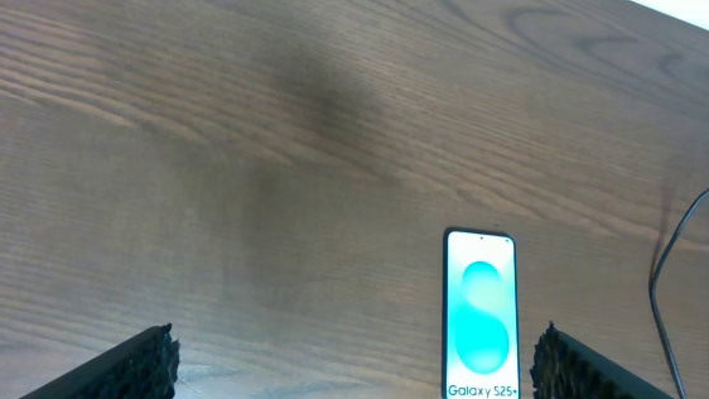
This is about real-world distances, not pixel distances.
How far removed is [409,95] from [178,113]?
0.740 ft

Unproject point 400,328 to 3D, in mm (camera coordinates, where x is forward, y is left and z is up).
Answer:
(363, -41, -115)

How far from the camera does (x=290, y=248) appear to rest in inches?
14.05

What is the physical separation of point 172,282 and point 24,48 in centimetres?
23.2

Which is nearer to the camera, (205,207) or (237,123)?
(205,207)

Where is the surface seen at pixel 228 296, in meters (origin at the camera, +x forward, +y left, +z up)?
(0.333, 0.102, -0.079)

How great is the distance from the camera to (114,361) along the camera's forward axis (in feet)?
0.241

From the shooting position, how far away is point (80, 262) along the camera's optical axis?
1.024 feet

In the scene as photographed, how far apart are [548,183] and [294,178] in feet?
0.912

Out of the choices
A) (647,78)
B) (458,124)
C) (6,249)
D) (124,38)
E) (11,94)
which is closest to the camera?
(6,249)

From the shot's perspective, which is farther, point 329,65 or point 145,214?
point 329,65

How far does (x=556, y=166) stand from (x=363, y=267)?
0.842ft

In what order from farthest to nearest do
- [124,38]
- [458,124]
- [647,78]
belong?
[647,78] → [458,124] → [124,38]

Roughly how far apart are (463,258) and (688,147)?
1.244 feet

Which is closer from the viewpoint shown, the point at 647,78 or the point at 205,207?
the point at 205,207

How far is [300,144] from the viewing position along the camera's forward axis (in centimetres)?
38.5

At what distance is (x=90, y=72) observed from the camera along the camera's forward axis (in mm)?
352

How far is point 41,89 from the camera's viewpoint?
338 millimetres

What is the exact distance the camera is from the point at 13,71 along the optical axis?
33.6 centimetres

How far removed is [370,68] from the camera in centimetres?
42.7

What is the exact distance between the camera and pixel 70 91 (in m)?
0.343

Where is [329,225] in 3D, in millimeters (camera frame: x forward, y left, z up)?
(371, 22, -24)

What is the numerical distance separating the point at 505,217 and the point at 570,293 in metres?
0.104
